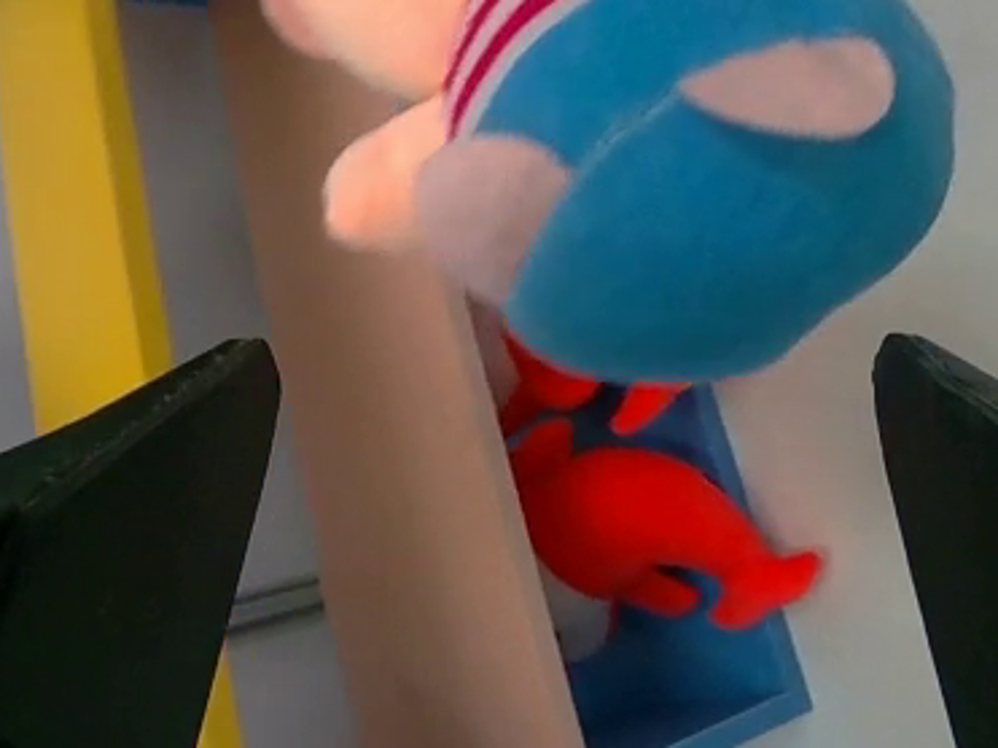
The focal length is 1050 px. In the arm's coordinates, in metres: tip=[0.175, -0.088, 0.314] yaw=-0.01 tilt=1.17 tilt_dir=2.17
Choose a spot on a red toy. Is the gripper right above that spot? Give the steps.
Red toy: at (620, 515)
Where the gripper would land: (666, 358)
Error right in the picture ≈ -0.268 m
Error up in the picture ≈ -0.118 m
Picture right, in the arm's axes = (cos(yaw), sin(yaw)) = (cos(-0.01), sin(-0.01)) = (1.000, -0.010)
Picture up, in the arm's axes = (-sin(yaw), cos(yaw)) = (0.010, 1.000)
Move = error right · picture right + error up · picture up = -0.268 · (1.000, -0.010) + (-0.118) · (0.010, 1.000) = (-0.269, -0.115) m
New position = tip + move = (0.175, -0.088) + (-0.269, -0.115) = (-0.094, -0.203) m
Distance to move = √((-0.269)² + (-0.115)²) = 0.293 m
Lined up (within 0.02 m)? 0.293 ≥ 0.02, so no
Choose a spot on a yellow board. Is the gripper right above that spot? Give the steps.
Yellow board: at (95, 318)
Where the gripper would land: (666, 358)
Error right in the picture ≈ -0.338 m
Error up in the picture ≈ -0.018 m (measured parallel to the ground, though from here the point appears above the landing spot)
Picture right, in the arm's axes = (cos(yaw), sin(yaw)) = (cos(-0.01), sin(-0.01)) = (1.000, -0.010)
Picture up, in the arm's axes = (-sin(yaw), cos(yaw)) = (0.010, 1.000)
Move = error right · picture right + error up · picture up = -0.338 · (1.000, -0.010) + (-0.018) · (0.010, 1.000) = (-0.338, -0.015) m
New position = tip + move = (0.175, -0.088) + (-0.338, -0.015) = (-0.163, -0.103) m
Distance to move = √((-0.338)² + (-0.015)²) = 0.338 m
Lined up (within 0.02 m)? 0.338 ≥ 0.02, so no
